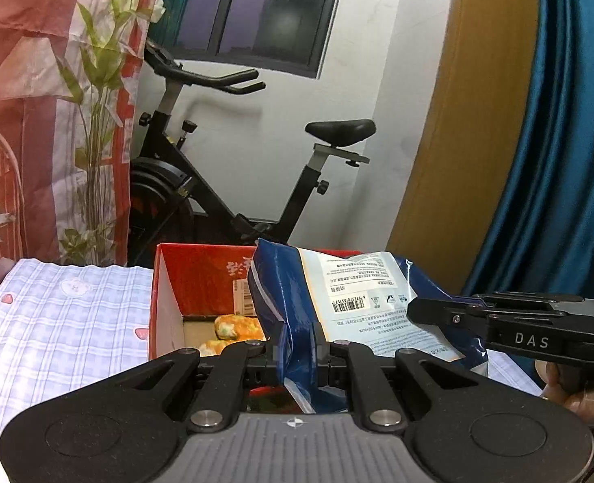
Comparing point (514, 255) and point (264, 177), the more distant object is point (264, 177).
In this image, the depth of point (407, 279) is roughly 0.207 metres.
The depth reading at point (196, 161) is 1.284 metres.
